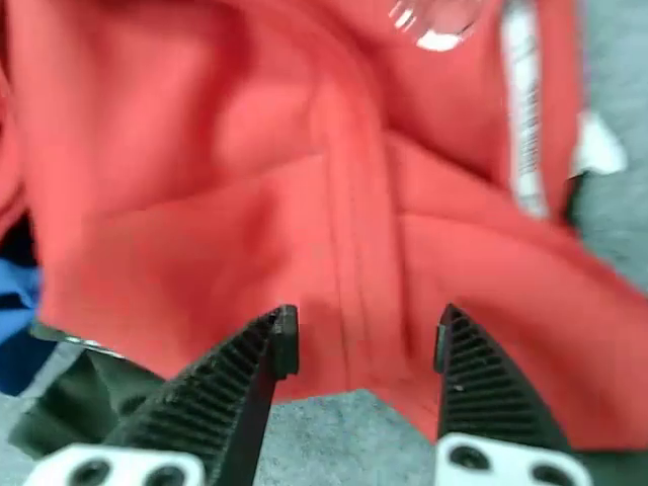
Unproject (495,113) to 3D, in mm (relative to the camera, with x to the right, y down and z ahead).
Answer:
(69, -47, 176)

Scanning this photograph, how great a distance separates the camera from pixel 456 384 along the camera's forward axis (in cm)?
9.4

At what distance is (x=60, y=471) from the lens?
0.07 meters

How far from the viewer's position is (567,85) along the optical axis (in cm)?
17.3

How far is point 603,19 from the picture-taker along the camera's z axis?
192mm

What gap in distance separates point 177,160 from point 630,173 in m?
0.18

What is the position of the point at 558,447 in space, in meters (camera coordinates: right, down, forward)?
(0.041, 0.035, 0.077)

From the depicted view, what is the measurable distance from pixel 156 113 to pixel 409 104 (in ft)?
0.31

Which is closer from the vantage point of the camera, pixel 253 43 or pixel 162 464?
pixel 162 464

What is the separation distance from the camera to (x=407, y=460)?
0.621 ft

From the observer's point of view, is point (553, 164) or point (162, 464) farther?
point (553, 164)

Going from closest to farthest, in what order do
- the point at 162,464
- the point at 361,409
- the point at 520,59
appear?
the point at 162,464 → the point at 520,59 → the point at 361,409

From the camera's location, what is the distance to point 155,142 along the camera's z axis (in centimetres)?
17.0

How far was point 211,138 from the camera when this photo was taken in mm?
179

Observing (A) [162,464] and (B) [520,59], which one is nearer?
(A) [162,464]

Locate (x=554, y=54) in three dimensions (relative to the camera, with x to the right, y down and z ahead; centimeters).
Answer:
(8.9, -6.8, 17.1)

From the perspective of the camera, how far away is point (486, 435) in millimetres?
80

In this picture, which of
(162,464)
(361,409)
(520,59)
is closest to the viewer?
(162,464)

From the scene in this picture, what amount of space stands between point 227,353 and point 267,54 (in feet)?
0.39

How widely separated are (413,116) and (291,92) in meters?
0.05

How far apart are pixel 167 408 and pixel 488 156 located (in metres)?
0.15

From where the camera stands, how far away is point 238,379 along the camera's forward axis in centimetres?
10.0

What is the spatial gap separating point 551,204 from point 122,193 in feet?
0.53
